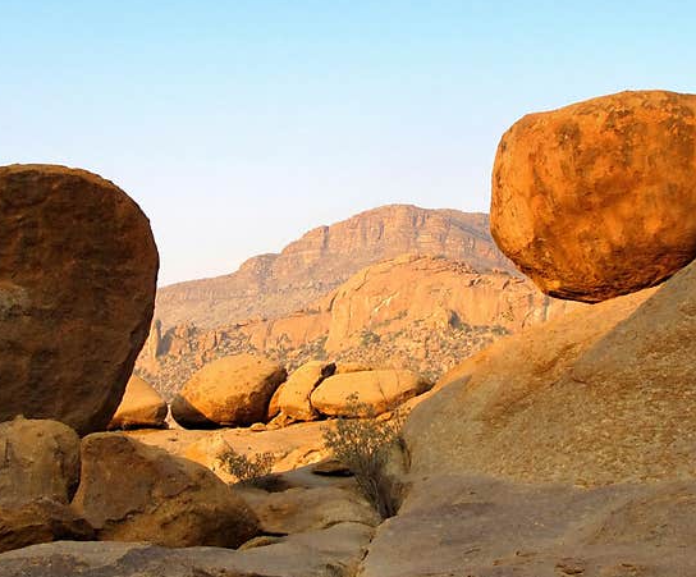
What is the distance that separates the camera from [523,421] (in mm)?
8413

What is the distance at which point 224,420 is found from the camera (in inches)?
800

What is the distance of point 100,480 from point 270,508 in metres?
2.16

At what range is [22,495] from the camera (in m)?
7.73

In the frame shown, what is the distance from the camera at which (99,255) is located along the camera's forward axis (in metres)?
10.3

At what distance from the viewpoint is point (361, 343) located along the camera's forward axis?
51285 millimetres

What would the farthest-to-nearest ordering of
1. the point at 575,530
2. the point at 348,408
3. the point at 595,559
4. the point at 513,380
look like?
the point at 348,408 → the point at 513,380 → the point at 575,530 → the point at 595,559

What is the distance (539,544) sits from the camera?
6.17 meters

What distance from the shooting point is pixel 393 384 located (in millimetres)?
19126

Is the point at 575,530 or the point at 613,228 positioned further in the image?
the point at 613,228

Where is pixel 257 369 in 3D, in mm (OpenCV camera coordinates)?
(-1790, 1600, 20700)

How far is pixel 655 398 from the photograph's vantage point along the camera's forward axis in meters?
7.56

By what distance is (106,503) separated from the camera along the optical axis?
769 cm

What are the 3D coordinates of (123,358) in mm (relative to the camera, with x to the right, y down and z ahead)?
(-2240, 702, 10418)

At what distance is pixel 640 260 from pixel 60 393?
5749 millimetres

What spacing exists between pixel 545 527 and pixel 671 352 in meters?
2.17

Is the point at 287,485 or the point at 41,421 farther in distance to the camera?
the point at 287,485

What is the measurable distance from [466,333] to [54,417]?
122 ft

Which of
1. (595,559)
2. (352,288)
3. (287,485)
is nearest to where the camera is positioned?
(595,559)

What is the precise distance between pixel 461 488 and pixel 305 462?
25.4 ft

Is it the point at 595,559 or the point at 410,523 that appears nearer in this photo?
the point at 595,559

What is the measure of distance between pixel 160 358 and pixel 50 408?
50.7m

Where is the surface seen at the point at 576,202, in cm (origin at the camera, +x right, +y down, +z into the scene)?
(224, -84, 1016)
